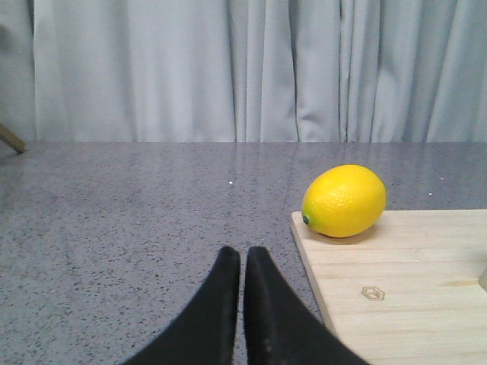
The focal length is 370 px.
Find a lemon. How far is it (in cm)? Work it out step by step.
Pixel: (344, 201)
Edges: (303, 200), (386, 200)
Size in the image = 386 - 303 = 83 px
True size ≈ 7.9 cm
Depth = focal length * true size / size in the image = 370 * 7.9 / 83 = 35.2 cm
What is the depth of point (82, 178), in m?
0.548
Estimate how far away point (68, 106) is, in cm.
68.2
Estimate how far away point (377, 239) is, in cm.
36.9
